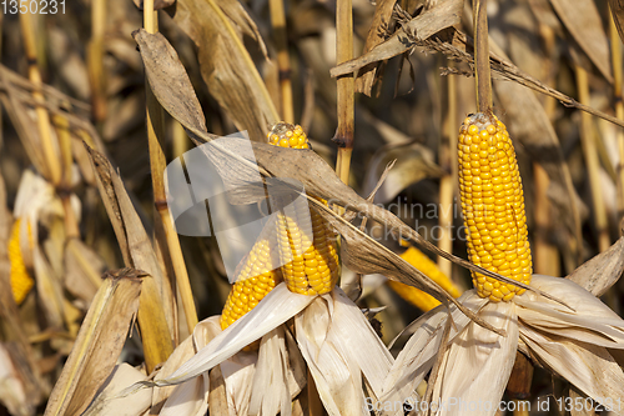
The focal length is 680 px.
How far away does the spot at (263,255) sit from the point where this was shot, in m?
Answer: About 0.695m from the camera.
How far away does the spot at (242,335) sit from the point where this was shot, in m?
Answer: About 0.664m from the camera.
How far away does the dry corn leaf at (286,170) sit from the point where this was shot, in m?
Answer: About 0.616m from the camera.
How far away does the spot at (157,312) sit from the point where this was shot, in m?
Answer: About 0.814m from the camera.
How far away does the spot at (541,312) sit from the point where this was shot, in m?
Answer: About 0.668m from the camera.
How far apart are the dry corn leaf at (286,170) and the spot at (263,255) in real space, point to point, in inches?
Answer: They're about 4.6in apart.
